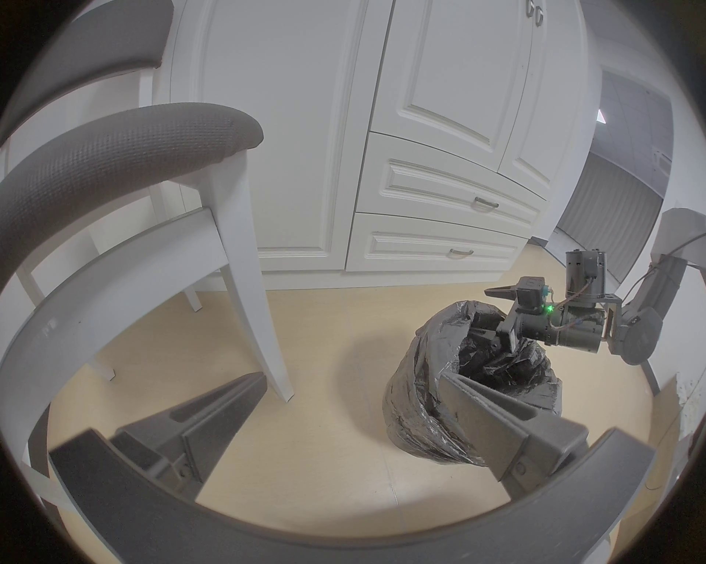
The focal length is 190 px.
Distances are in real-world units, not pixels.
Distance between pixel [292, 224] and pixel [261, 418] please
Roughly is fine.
~42 cm.
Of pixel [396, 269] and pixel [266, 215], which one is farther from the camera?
Pixel [396, 269].
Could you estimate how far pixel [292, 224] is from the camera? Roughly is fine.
~43 cm.
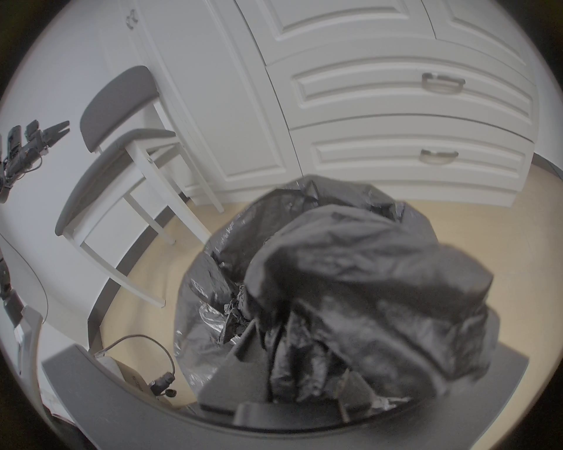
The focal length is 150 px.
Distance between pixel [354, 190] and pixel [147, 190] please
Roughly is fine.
~120 cm.
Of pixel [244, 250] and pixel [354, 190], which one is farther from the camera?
Pixel [244, 250].
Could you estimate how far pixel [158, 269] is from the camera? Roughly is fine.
~59 cm.
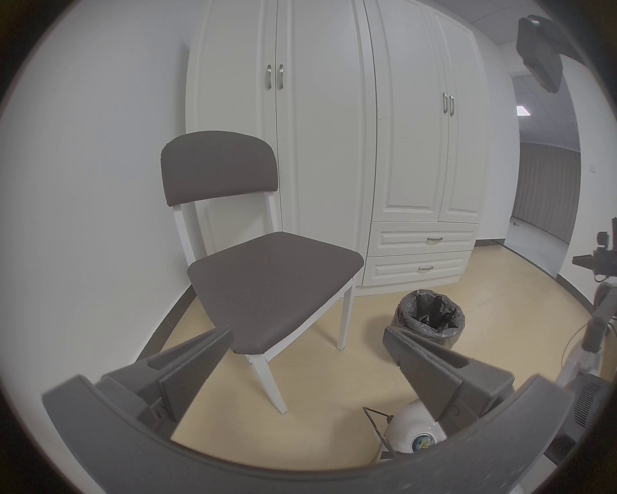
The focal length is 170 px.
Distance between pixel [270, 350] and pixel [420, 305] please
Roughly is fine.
~60 cm.
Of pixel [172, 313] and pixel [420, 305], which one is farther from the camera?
Pixel [172, 313].
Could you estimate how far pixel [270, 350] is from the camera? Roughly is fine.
~25 cm.
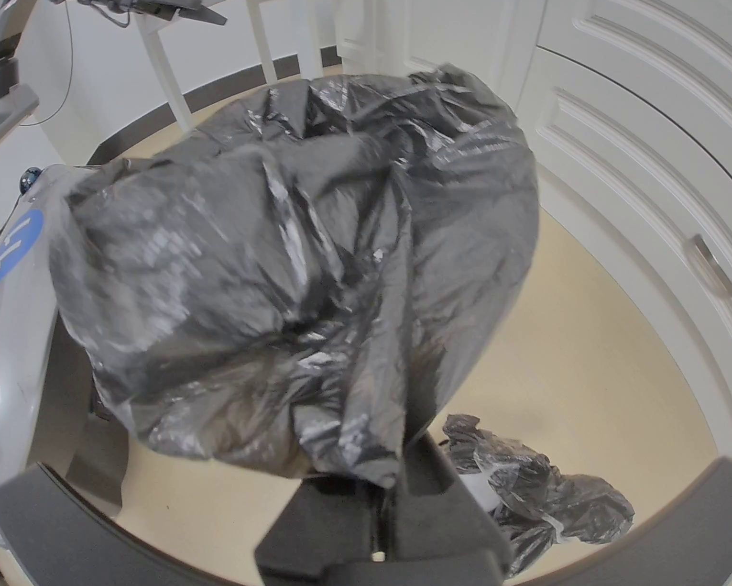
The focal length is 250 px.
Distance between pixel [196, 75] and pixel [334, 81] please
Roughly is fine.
~105 cm.
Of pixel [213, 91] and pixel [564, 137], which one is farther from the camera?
Pixel [213, 91].
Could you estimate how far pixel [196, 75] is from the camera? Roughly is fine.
~63 cm.
